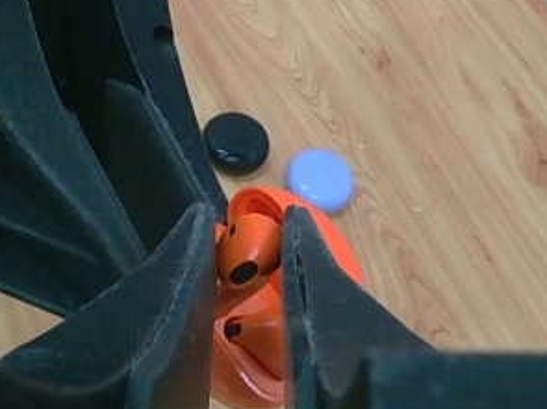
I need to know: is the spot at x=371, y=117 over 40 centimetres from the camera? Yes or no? Yes
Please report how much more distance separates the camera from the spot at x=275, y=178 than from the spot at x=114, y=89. 32.7 centimetres
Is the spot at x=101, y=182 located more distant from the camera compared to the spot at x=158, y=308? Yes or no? Yes
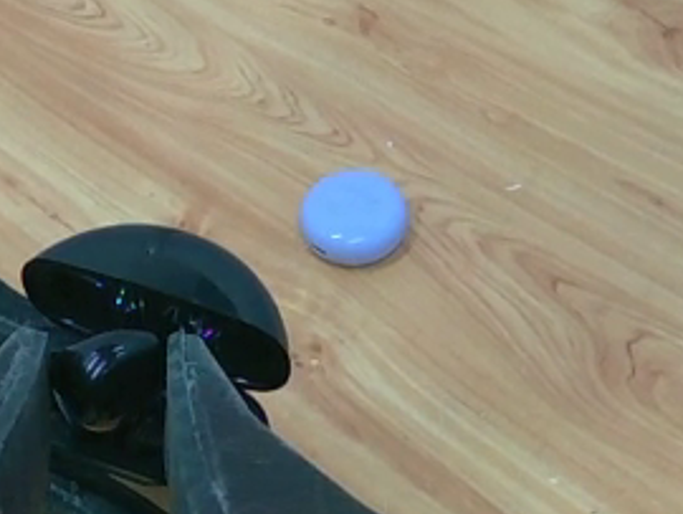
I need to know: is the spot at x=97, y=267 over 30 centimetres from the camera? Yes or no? No
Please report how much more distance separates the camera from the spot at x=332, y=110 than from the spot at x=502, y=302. 7.7 centimetres
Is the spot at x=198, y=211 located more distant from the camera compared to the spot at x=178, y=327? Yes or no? Yes
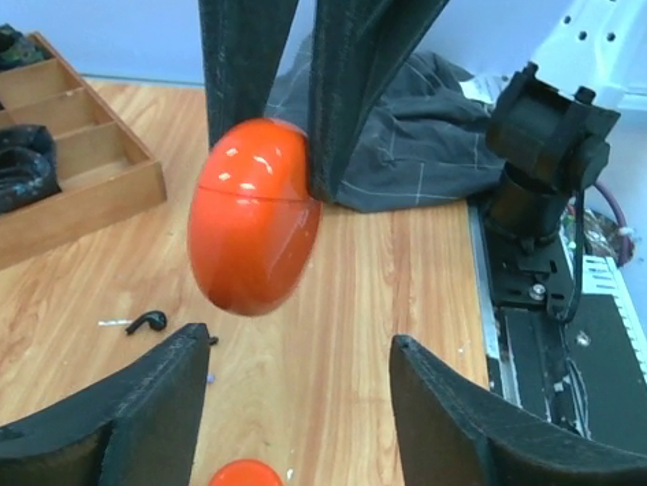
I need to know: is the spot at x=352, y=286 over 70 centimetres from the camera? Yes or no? No
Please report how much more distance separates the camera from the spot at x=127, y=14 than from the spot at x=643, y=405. 34.3 centimetres
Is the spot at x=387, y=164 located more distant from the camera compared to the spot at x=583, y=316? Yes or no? Yes
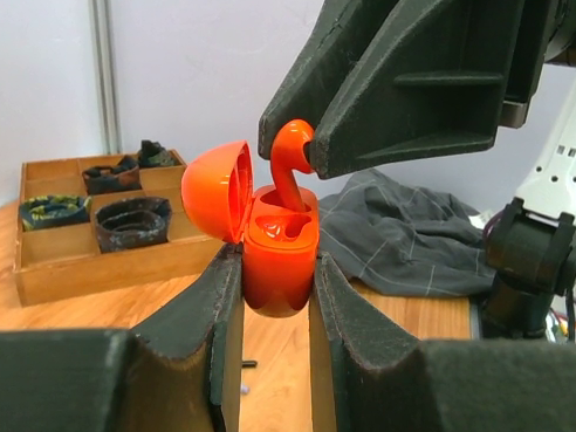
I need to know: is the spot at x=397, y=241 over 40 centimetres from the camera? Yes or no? Yes
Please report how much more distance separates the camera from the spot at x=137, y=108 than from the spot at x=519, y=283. 44.1 centimetres
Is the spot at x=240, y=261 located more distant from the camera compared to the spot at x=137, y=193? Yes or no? No
